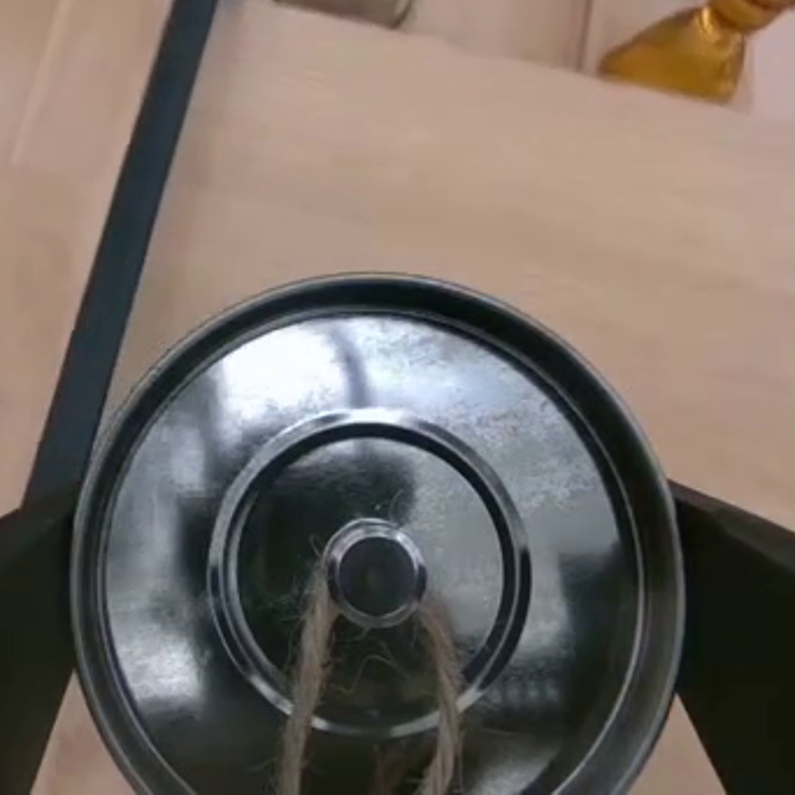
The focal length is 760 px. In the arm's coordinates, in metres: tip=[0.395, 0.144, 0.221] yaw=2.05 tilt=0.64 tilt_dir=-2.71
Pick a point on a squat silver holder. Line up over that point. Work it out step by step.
Squat silver holder: pixel (382, 538)
Spot straight below the gripper: (365, 509)
Gap right in the picture ~ -0.001 m
Gap up in the picture ~ -0.005 m
Picture right, in the arm's axes = (cos(yaw), sin(yaw)) = (cos(2.05), sin(2.05)) = (-0.461, 0.887)
Picture up, in the arm's axes = (-sin(yaw), cos(yaw)) = (-0.887, -0.461)
Move = gap right * picture right + gap up * picture up = -0.001 * (-0.461, 0.887) + (-0.005) * (-0.887, -0.461) = (0.005, 0.001) m
New position = tip + move = (0.395, 0.144) + (0.005, 0.001) = (0.400, 0.145) m
Length of the move = sqrt(0.005**2 + 0.001**2) = 0.005 m
Lined up to begin with (within 0.02 m)? 0.005 < 0.02, so yes
